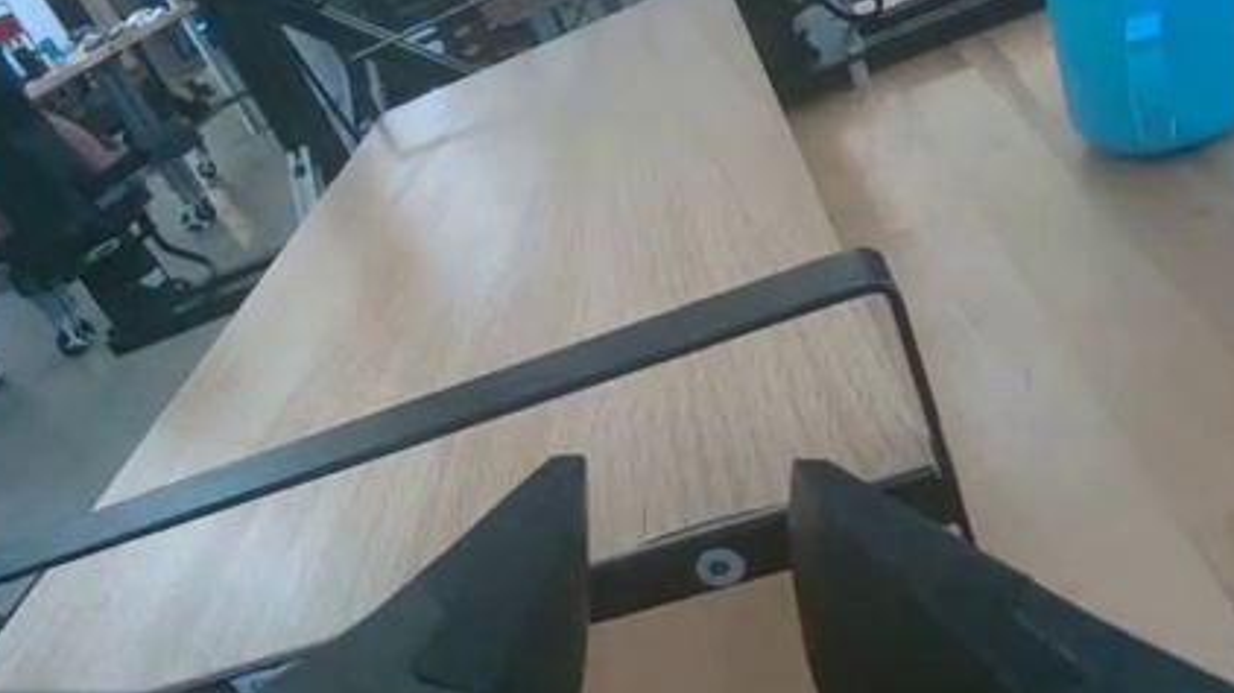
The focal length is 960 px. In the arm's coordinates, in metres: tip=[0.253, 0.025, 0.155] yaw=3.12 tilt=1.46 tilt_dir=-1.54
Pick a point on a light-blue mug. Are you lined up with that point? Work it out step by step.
Light-blue mug: pixel (1156, 30)
Spot straight below the gripper: below the image
Gap right in the image: about 0.200 m
Gap up in the image: about 0.332 m
Image right, in the arm's axes = (cos(yaw), sin(yaw)) = (cos(3.12), sin(3.12)) = (-1.000, 0.022)
Image up, in the arm's axes = (-sin(yaw), cos(yaw)) = (-0.022, -1.000)
Move = gap right * image right + gap up * image up = 0.200 * (-1.000, 0.022) + 0.332 * (-0.022, -1.000) = (-0.207, -0.328) m
Goal = tip + move = (0.253, 0.025) + (-0.207, -0.328) = (0.046, -0.303) m
Length of the move = sqrt((-0.207)^2 + (-0.328)^2) = 0.388 m
Lined up (within 0.02 m)? 0.388 >= 0.02, so no
